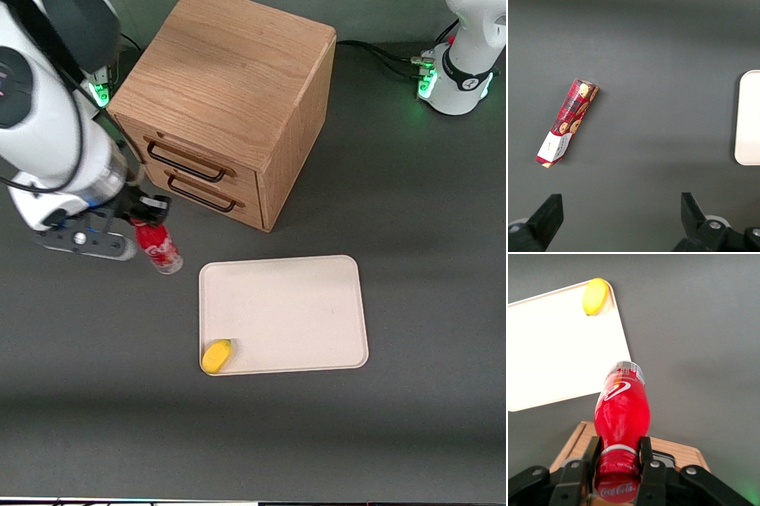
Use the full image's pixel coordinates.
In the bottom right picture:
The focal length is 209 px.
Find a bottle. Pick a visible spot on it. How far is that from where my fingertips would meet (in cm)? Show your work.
Where the fingertips would meet: pixel (617, 448), depth ≈ 15.5 cm
Bottle: pixel (620, 409), depth ≈ 16.2 cm
Forward = object depth − fingertip depth = 16.2 − 15.5 = 0.7 cm
Right of the fingertips ≈ 0.2 cm
Down from the fingertips ≈ -2.8 cm
Distance = √(forward² + right² + down²) = √(0.7² + 0.2² + (-2.8)²) = 2.9 cm
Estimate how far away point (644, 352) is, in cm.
52.6
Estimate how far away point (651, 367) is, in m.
0.535
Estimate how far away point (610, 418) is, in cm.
15.7
